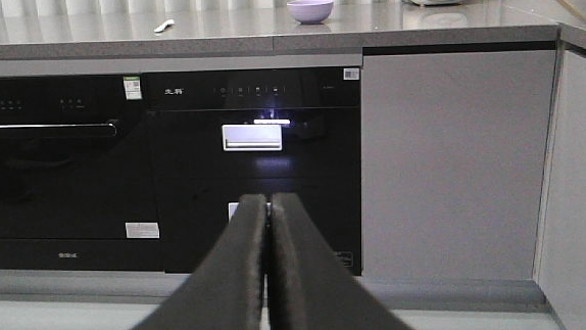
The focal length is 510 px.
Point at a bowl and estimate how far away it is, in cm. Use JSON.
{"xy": [305, 10], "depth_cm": 138.5}
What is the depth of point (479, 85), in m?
1.262
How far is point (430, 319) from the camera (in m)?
1.448
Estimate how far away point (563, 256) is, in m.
1.243
